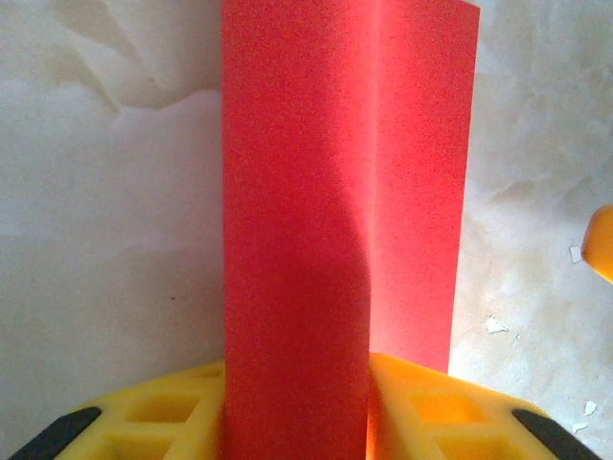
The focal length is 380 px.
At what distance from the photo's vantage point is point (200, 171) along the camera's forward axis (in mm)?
82

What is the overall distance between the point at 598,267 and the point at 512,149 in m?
0.052

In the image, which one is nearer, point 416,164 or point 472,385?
point 472,385

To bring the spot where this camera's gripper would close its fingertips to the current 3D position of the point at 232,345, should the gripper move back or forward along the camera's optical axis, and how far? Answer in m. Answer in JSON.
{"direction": "back", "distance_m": 0.029}

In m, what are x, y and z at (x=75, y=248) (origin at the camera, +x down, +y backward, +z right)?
(0.003, -0.073, -0.044)

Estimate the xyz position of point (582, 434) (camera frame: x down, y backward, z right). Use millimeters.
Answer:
(89, -164, 125)

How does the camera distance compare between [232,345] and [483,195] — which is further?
[483,195]

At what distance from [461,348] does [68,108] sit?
12.8 cm

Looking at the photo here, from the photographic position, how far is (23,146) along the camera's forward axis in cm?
6.8

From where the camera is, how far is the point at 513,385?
0.140 meters

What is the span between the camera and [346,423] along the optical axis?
6.7cm

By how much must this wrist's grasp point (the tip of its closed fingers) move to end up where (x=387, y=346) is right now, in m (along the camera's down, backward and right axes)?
(-0.003, -0.011, 0.024)

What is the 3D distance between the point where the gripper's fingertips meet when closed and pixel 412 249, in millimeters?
44

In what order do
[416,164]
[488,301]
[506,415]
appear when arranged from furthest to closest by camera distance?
[488,301]
[416,164]
[506,415]

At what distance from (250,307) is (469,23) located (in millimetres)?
102

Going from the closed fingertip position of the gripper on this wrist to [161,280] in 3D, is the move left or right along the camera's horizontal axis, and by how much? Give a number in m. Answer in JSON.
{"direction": "left", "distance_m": 0.031}

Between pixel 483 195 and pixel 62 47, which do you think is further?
pixel 483 195

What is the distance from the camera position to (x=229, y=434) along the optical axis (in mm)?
68

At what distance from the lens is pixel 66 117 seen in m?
0.071

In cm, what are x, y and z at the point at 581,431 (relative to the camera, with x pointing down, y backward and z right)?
(8.7, -16.4, 12.4)

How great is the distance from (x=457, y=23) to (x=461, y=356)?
10.2 cm

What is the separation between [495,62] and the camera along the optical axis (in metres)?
0.118

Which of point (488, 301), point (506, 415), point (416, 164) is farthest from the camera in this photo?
point (488, 301)

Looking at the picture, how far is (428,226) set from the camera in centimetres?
10.8

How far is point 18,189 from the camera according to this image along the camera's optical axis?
6.8 cm

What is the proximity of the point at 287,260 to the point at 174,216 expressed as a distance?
3.3 cm
